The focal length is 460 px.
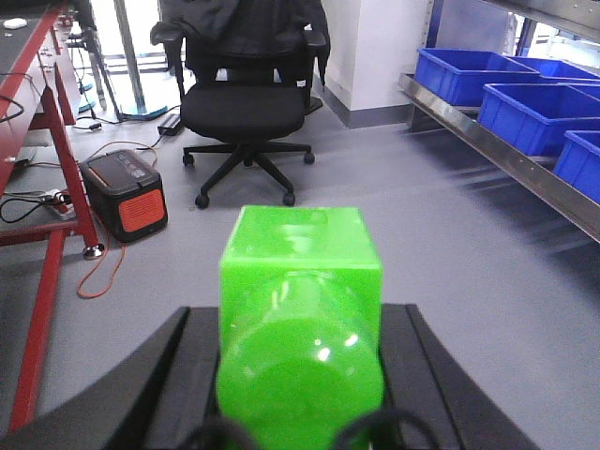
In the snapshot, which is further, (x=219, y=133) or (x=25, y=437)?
(x=219, y=133)

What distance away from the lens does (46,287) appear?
143.4 centimetres

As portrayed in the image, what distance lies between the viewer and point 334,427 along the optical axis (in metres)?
0.083

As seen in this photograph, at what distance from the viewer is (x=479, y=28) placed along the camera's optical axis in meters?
2.480

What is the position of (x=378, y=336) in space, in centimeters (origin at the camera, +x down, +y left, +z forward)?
(2.7, -1.9, 9.5)

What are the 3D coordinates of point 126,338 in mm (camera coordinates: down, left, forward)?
(419, 500, 1451)

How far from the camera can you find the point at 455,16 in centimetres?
236.9

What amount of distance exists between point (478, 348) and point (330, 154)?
1.245m

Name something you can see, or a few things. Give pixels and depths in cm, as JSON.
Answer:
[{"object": "green block", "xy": [300, 254], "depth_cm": 9.8}]

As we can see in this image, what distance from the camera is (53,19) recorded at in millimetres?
1569

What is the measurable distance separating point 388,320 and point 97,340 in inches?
59.99

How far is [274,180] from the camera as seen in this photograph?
7.169 feet

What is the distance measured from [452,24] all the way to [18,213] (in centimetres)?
222.8

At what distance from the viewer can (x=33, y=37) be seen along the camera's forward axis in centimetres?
137.8

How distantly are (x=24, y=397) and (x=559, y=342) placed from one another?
1522 mm

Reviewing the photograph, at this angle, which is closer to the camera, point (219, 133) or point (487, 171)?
point (219, 133)

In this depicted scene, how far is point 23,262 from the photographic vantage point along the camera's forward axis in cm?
172.2

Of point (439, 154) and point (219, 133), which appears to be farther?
point (439, 154)
